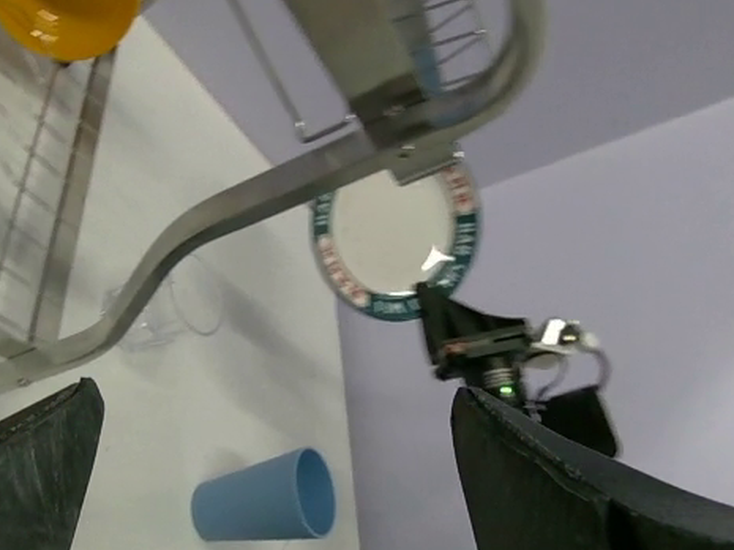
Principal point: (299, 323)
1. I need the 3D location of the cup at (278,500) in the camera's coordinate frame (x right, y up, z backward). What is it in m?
(-0.019, -0.163, -0.570)
